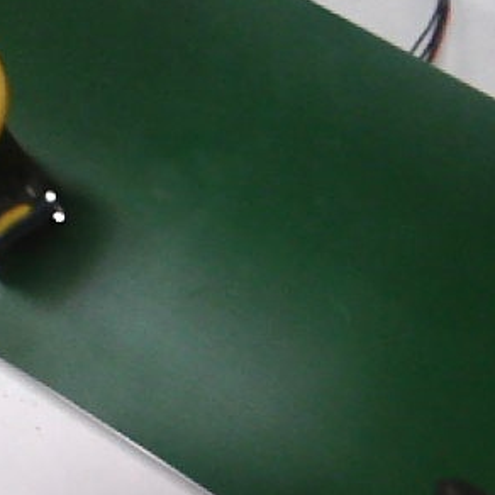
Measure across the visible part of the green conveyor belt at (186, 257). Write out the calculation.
Real size ≈ 14.4 cm
Opposite edges: (100, 417), (320, 10)
Size in the image = √((320 − 100)² + (417 − 10)²) = 463 px
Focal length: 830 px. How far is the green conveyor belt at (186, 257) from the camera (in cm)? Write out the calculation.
Depth = focal length × real size ÷ size in the image = 830 × 14.4 ÷ 463 = 25.8 cm
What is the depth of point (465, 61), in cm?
33.0
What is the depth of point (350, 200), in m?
0.252
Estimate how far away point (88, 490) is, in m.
0.306
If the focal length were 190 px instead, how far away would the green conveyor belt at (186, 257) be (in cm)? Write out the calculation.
Depth = focal length × real size ÷ size in the image = 190 × 14.4 ÷ 463 = 5.9 cm
